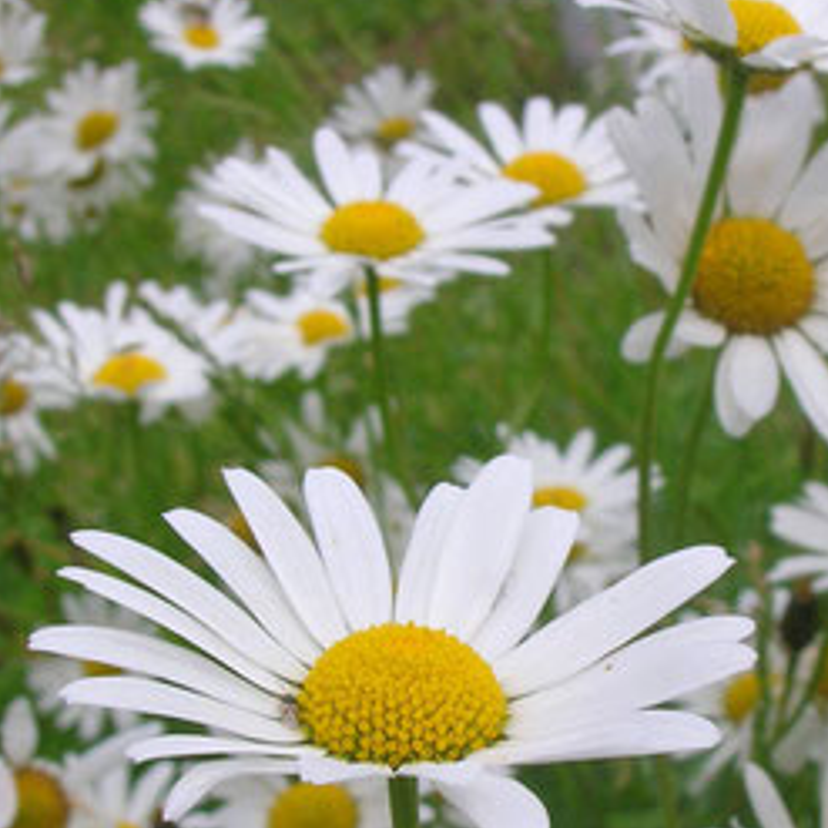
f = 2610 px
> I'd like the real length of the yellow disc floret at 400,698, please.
2 cm.
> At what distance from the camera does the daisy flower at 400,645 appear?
23 cm.
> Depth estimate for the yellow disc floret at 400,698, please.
22 cm.
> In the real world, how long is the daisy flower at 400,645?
6 cm.
